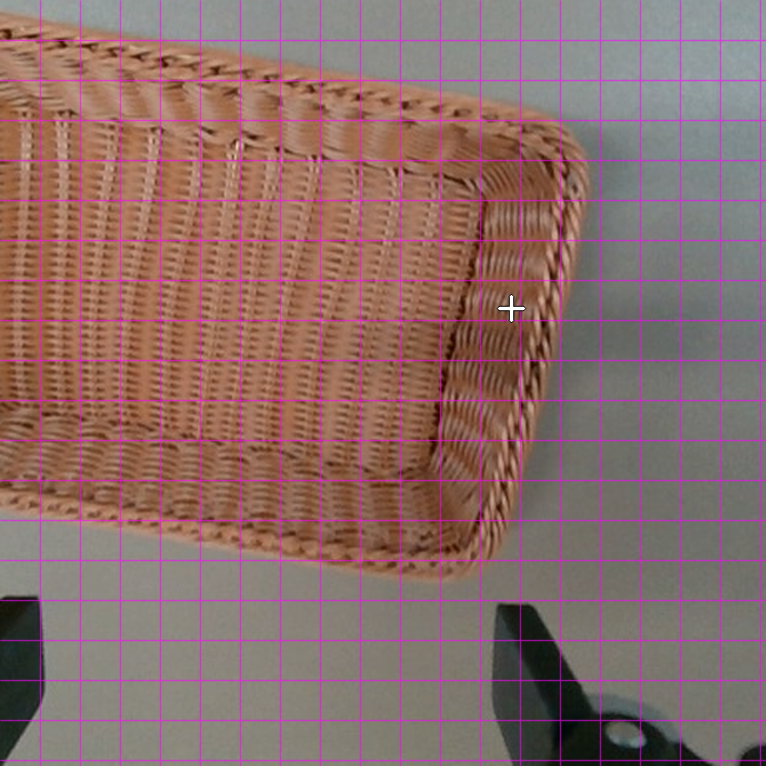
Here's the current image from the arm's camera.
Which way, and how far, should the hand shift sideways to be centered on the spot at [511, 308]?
11.0 centimetres to the right

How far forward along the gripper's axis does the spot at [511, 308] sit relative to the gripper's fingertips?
24.1 centimetres

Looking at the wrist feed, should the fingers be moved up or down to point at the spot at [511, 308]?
Up

